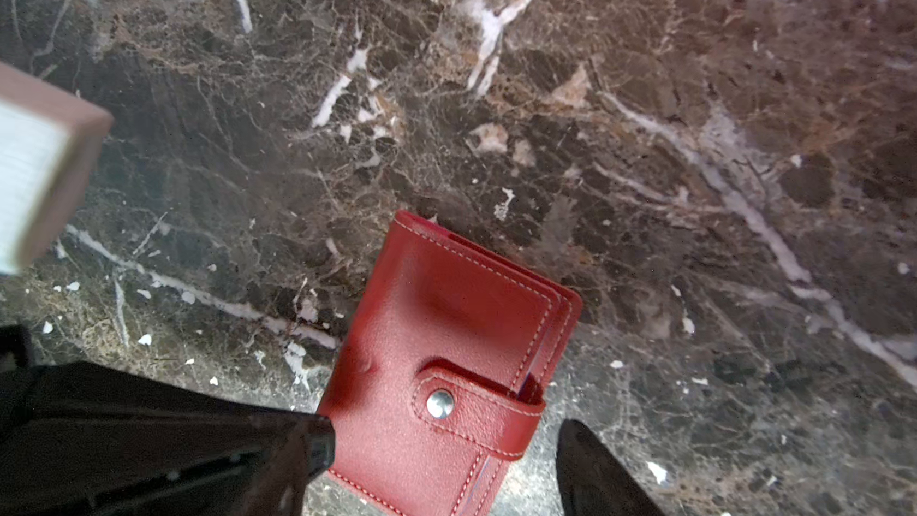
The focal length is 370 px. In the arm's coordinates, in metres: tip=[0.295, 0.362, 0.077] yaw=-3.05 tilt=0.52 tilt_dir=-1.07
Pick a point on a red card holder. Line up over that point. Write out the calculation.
Red card holder: pixel (464, 324)
Going straight down, the gripper lands at: (456, 377)
Offset right in the picture ≈ 0.003 m
Offset up in the picture ≈ 0.018 m
Picture right, in the arm's axes = (cos(yaw), sin(yaw)) = (cos(-3.05), sin(-3.05)) = (-0.996, -0.091)
Picture up, in the arm's axes = (-sin(yaw), cos(yaw)) = (0.091, -0.996)
Move = offset right · picture right + offset up · picture up = 0.003 · (-0.996, -0.091) + 0.018 · (0.091, -0.996) = (-0.001, -0.018) m
New position = tip + move = (0.295, 0.362) + (-0.001, -0.018) = (0.294, 0.344) m
Length of the move = √((-0.001)² + (-0.018)²) = 0.018 m
Already lined up (within 0.02 m)? 0.018 < 0.02, so yes
